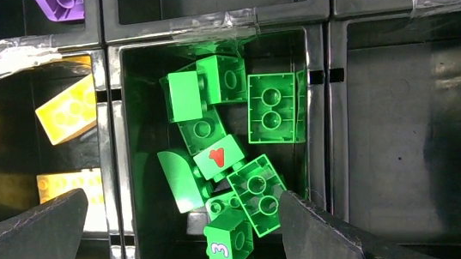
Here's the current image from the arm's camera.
Is the black tray at column 212, row 26 offset to the right relative to the end effector? Answer yes or no. yes
is the red heart at column 219, row 157 down or up from the black tray at column 212, row 26 in the photo? one word answer down
Does going left move the gripper away from the red heart at column 219, row 157? Answer yes or no. yes
